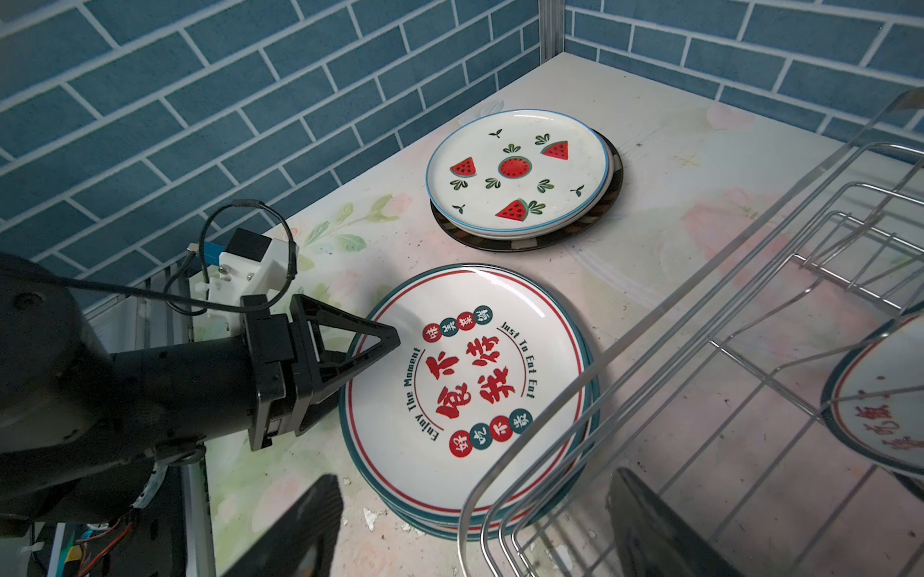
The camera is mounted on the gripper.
If the dish rack at pixel 720,367 were dragged vertically to the bottom of the photo, would the bottom-right quarter contain it? Answer: Yes.
Seen through the back of a slide of this image, which side holds the dish rack at pixel 720,367, right or left? Answer: Left.
